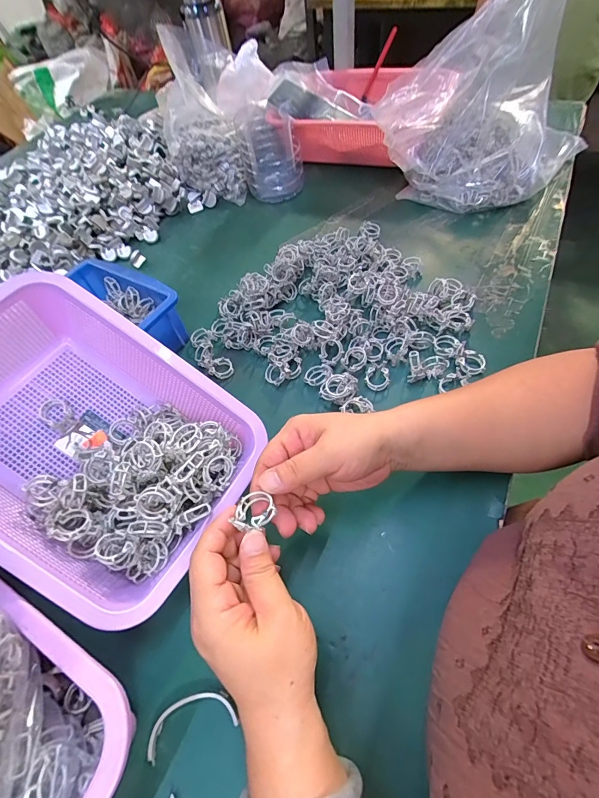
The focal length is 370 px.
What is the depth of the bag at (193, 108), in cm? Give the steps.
Opposite edges: (181, 28), (204, 193)
Real size ~ 28.6 cm
Size in pixels = sqrt((204 - 181)**2 + (193 - 28)**2) = 167 px
Distance from the camera = focal length * real size / size in pixels = 370 * 28.6 / 167 = 63.4 cm
